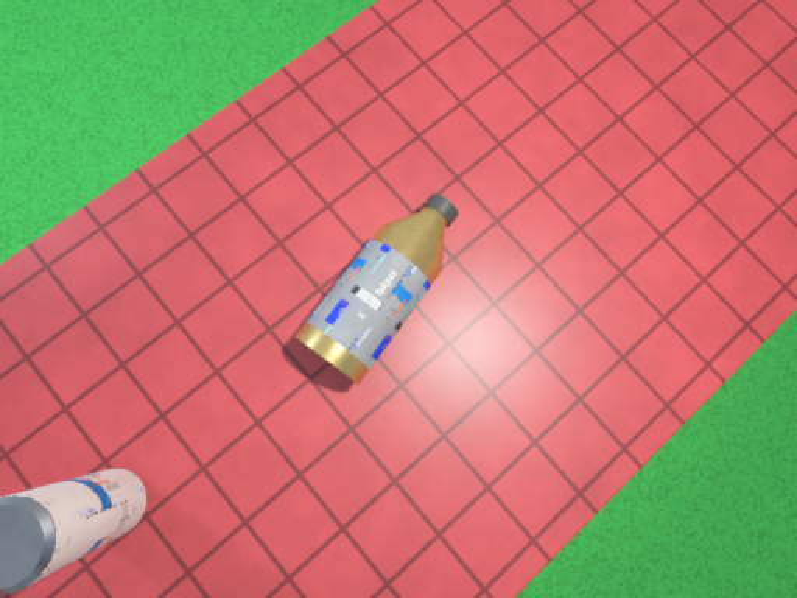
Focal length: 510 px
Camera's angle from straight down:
12°
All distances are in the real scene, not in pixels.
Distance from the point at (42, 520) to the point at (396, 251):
28.6 cm
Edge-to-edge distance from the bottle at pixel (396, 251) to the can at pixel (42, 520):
17.0 cm
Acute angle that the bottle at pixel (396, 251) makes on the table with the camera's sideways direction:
54°
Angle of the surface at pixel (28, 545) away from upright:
90°
